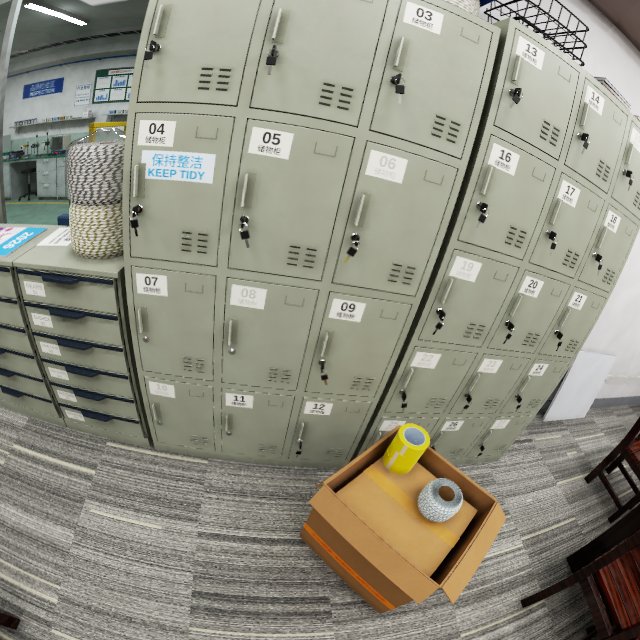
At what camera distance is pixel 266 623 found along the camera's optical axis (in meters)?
0.772

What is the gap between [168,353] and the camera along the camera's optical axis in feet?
3.302

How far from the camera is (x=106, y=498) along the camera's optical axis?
1004 millimetres

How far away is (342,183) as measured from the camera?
773 mm

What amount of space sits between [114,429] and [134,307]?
27.24 inches

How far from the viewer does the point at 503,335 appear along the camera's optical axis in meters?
1.085

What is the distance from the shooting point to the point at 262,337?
3.289ft

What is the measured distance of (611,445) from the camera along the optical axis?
181.0 centimetres

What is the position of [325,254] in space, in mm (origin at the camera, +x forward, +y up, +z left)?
(874, 177, -15)

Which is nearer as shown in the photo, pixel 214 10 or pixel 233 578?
pixel 214 10

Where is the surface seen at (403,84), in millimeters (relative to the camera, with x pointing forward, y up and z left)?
(604, 544, -193)

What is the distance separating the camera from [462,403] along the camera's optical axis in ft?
4.151

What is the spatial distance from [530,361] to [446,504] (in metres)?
0.724

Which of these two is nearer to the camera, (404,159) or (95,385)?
(404,159)

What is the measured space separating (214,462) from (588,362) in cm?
249.1

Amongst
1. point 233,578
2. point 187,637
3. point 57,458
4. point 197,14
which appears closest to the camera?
point 197,14

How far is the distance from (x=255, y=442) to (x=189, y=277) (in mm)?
761

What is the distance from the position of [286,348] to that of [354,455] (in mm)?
717

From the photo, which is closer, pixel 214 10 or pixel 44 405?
pixel 214 10

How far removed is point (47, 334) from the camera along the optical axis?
0.916 metres

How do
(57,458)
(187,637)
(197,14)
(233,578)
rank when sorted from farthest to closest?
(57,458) > (233,578) > (187,637) > (197,14)

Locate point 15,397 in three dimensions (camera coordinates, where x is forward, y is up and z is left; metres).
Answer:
(1.078, -0.379, 1.489)

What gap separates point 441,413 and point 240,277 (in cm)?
98.4
